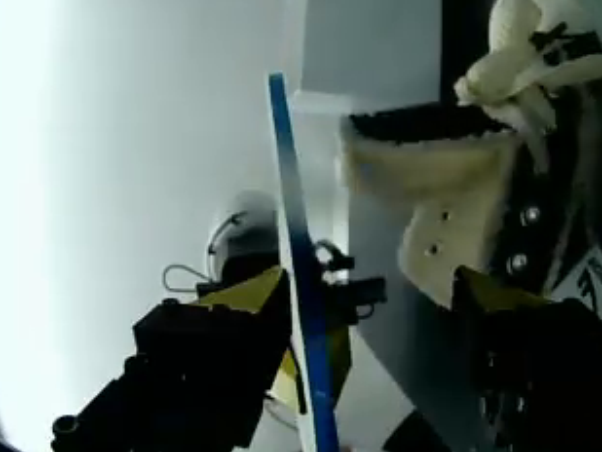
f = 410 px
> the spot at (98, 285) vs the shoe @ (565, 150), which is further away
The spot at (98, 285) is further.
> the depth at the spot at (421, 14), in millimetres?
The camera is 354 millimetres from the spot at (421, 14).
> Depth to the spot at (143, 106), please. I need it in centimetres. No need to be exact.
I'd say 155 centimetres.
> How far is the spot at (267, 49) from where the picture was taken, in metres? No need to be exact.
That's 1.55 metres.
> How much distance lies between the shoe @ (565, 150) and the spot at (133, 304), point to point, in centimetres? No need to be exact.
The distance is about 180 centimetres.
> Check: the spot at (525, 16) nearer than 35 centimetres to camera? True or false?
true
